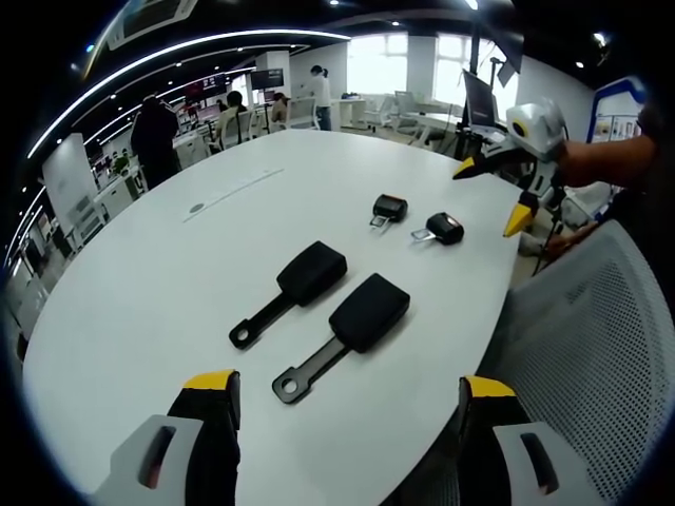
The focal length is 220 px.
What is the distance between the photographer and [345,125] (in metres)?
3.650

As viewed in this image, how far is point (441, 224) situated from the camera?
0.315 metres

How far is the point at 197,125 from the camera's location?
2.283m

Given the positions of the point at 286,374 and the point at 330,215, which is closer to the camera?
the point at 286,374

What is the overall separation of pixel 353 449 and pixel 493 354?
0.191m

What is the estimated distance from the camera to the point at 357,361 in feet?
0.665

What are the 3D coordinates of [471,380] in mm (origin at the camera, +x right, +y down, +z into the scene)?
(59, 53, 85)

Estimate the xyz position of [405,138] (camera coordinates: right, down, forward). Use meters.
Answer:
(0.799, -1.832, 2.683)

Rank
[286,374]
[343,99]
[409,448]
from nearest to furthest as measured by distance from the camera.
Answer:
[409,448]
[286,374]
[343,99]

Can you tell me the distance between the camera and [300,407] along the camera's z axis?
171 mm

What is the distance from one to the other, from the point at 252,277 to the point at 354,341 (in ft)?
0.538

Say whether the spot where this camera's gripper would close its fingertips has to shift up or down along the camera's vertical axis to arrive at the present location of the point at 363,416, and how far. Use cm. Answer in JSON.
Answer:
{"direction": "down", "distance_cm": 7.1}

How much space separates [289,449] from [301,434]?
19 millimetres

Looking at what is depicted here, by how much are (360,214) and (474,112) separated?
0.708 meters

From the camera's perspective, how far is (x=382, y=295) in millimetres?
218

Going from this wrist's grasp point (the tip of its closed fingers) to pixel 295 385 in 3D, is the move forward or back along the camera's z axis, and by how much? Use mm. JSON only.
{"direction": "forward", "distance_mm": 67}

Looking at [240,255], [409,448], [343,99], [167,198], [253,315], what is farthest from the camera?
[343,99]

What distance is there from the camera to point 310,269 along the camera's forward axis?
0.247 metres

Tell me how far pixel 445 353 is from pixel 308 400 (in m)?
0.142

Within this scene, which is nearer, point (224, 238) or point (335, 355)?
point (335, 355)

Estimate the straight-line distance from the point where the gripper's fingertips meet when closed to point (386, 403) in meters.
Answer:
0.090

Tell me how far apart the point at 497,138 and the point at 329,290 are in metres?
0.842

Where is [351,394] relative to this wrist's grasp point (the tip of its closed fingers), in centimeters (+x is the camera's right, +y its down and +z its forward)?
(-0.1, 5.5, 6.4)

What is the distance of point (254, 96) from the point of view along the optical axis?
2.702m

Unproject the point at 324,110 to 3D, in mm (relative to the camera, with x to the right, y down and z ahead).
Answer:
(-414, -2728, 3118)

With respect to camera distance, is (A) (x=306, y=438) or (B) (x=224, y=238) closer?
(A) (x=306, y=438)

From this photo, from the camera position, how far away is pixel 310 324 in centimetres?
23.1
